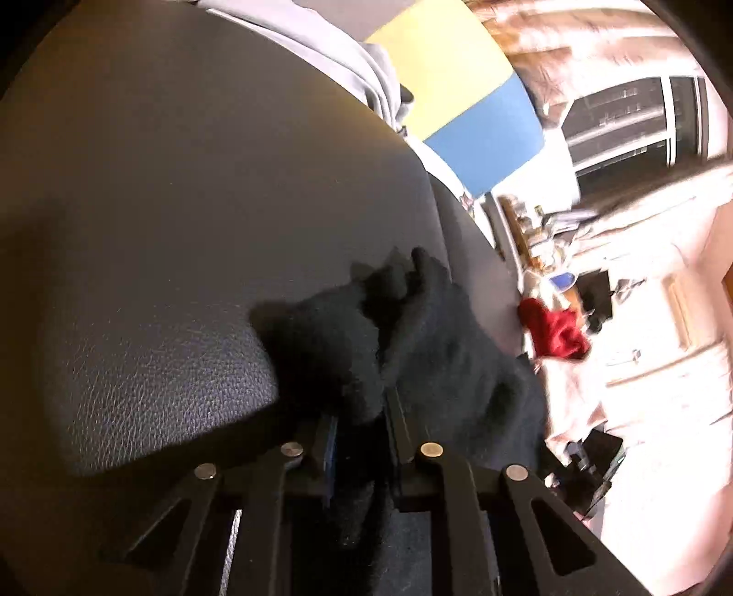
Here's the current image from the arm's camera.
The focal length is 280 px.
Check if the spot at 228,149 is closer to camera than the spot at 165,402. no
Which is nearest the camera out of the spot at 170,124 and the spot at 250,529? the spot at 250,529
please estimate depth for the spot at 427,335 0.163 m
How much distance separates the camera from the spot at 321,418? 0.097 m
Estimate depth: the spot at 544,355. 0.515 m
